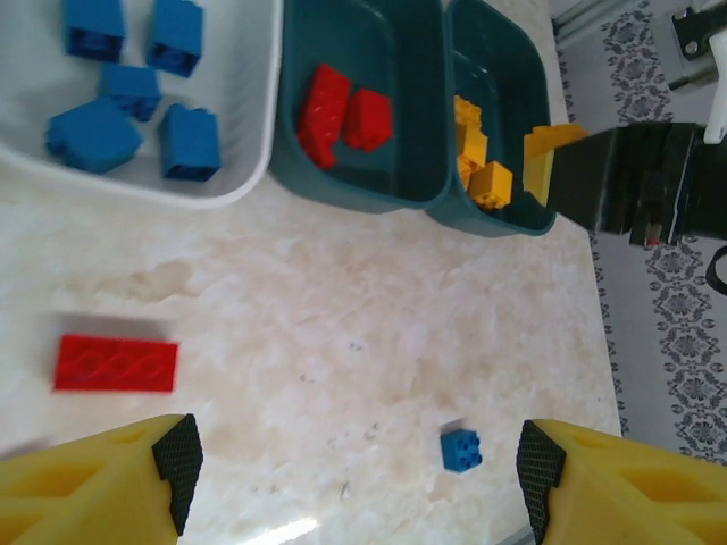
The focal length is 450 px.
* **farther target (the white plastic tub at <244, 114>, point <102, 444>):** the white plastic tub at <244, 114>
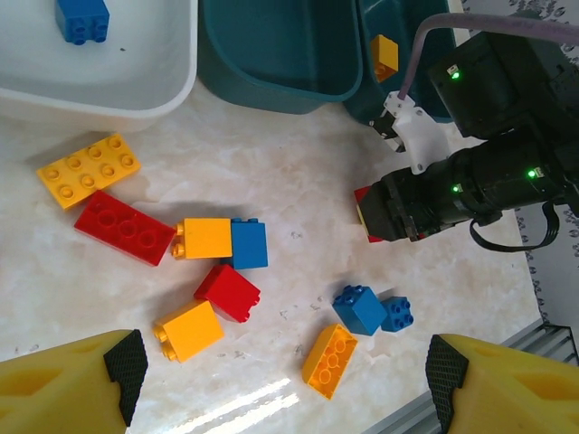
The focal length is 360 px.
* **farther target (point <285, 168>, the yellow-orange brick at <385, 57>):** the yellow-orange brick at <385, 57>
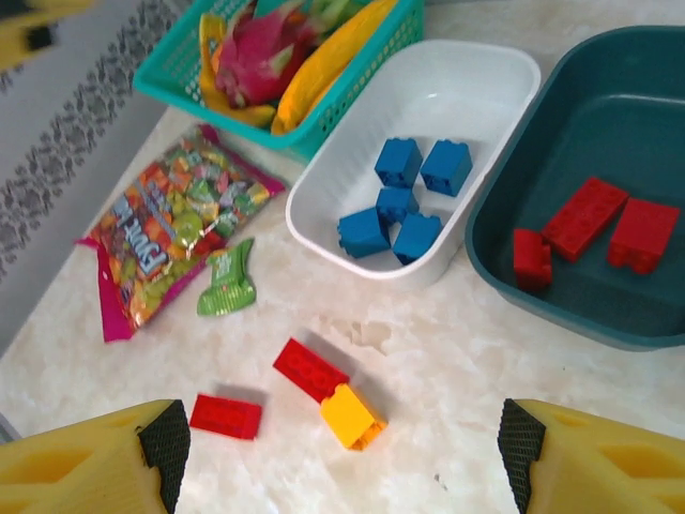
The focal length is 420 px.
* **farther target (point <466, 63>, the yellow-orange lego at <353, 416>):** point <466, 63>
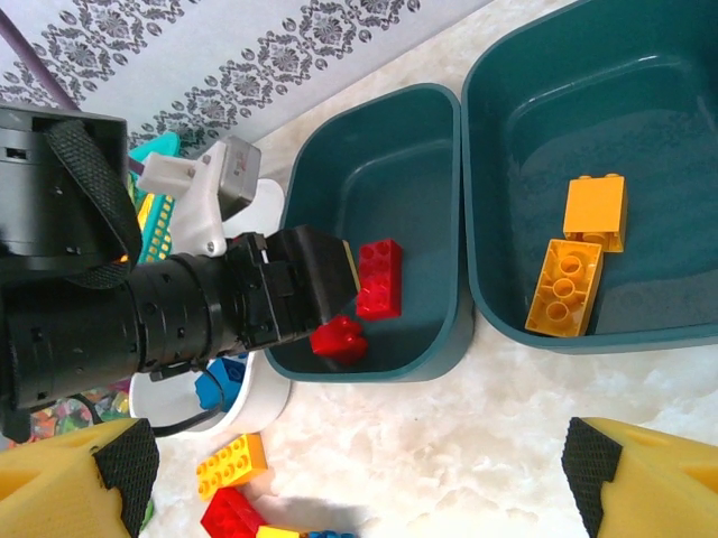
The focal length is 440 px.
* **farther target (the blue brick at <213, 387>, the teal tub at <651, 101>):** the blue brick
